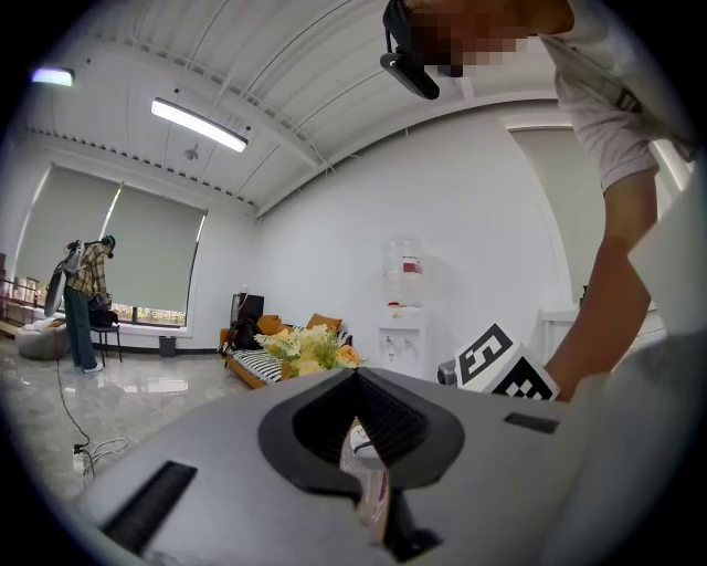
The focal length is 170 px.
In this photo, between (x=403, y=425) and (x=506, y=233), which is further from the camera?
(x=506, y=233)

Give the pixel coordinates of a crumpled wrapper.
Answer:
(365, 488)

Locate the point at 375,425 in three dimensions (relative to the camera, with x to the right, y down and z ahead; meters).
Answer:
(0.012, 0.084, 0.080)

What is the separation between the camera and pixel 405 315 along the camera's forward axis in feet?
3.01

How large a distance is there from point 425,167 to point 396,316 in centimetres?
139.4

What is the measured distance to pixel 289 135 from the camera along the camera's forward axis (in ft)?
5.14

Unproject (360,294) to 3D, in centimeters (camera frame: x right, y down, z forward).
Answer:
(5.7, 11.1, 150.4)

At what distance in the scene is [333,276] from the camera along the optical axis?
1738 mm

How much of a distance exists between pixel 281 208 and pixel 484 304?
128.48 inches

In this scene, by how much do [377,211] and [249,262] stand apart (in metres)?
2.84

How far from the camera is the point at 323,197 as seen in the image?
2.10 m

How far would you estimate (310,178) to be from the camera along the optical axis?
239.9 centimetres

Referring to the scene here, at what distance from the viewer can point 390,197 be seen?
4.869 ft

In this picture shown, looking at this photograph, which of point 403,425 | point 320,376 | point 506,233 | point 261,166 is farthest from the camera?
point 261,166

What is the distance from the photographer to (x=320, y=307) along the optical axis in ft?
5.82

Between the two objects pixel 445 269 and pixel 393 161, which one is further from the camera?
pixel 393 161

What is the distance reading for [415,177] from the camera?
1354 millimetres

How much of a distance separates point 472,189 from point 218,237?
3833 mm
